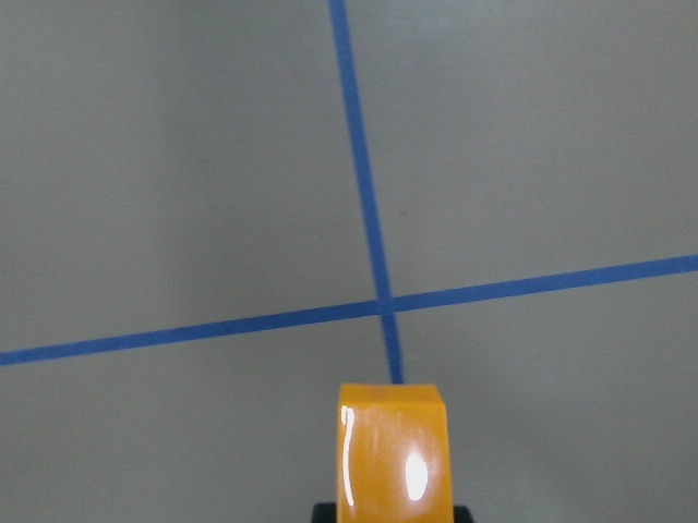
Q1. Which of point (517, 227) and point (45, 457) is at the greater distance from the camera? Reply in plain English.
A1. Ranking point (517, 227) and point (45, 457) by depth, the farther comes out as point (45, 457).

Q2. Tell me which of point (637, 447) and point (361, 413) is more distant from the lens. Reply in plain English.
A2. From the camera's viewpoint, the farther of point (637, 447) and point (361, 413) is point (637, 447).

